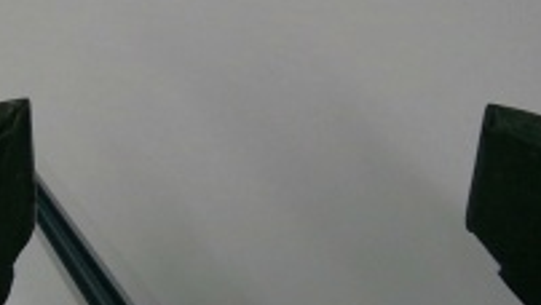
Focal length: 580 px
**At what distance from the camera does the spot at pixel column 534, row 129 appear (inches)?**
around 3 inches

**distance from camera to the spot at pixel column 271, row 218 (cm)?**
around 18 centimetres

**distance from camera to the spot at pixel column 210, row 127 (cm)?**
around 19 centimetres

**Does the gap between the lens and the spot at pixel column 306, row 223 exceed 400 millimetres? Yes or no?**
no

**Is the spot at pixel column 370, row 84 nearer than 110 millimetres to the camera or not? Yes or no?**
no

